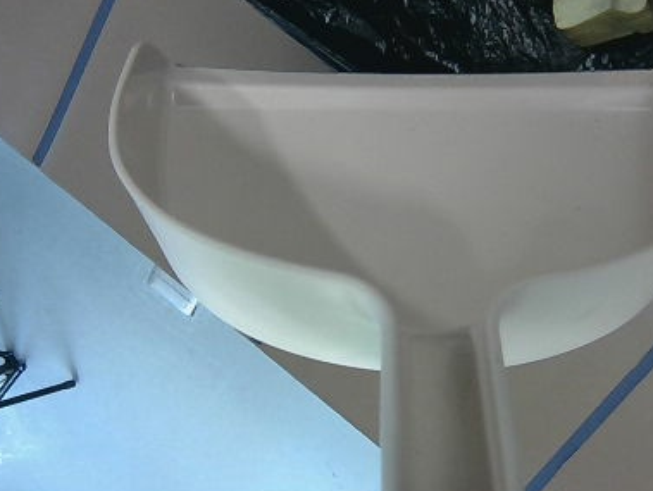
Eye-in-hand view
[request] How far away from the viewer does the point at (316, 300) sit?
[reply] I'd estimate 0.187 m.
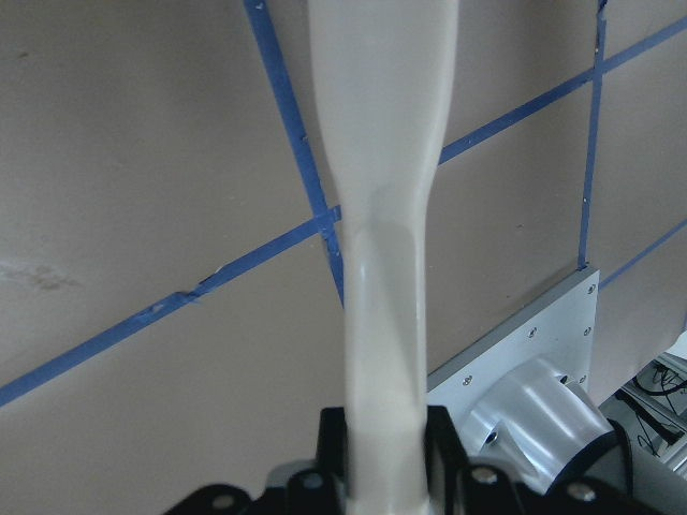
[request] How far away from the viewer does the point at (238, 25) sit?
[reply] I'd estimate 0.222 m.
